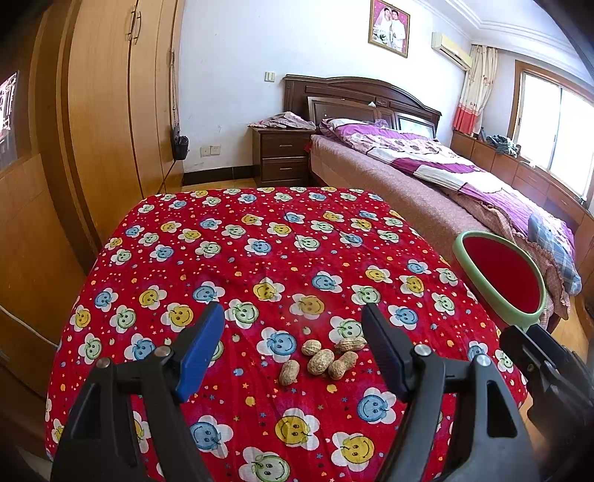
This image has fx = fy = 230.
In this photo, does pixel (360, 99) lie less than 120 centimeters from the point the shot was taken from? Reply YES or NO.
NO.
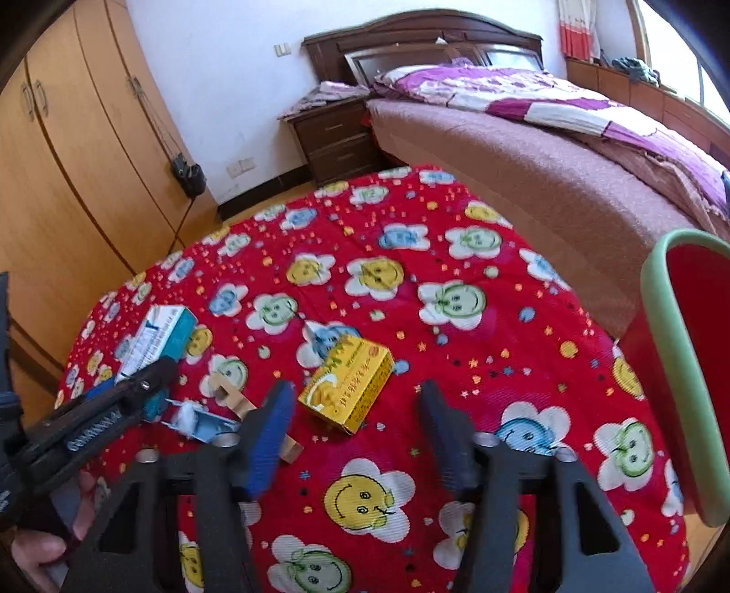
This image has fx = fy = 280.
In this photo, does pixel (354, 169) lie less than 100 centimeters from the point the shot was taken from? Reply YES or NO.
NO.
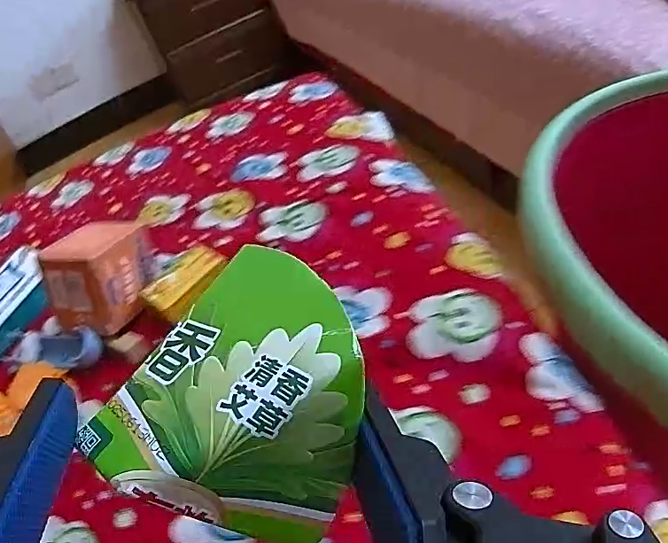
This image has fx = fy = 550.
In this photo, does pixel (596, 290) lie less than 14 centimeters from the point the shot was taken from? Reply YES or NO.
NO.
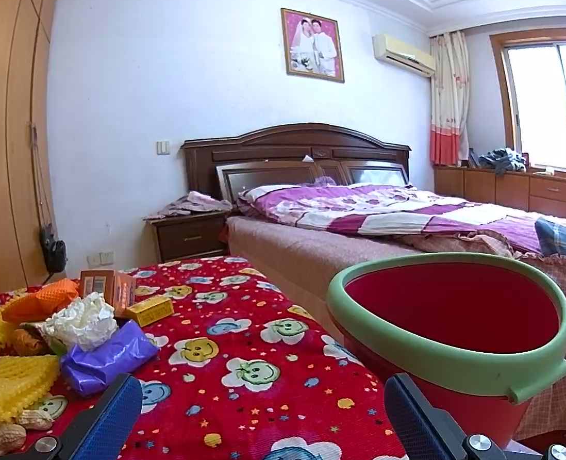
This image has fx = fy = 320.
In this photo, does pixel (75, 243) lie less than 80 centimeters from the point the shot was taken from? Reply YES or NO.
NO.
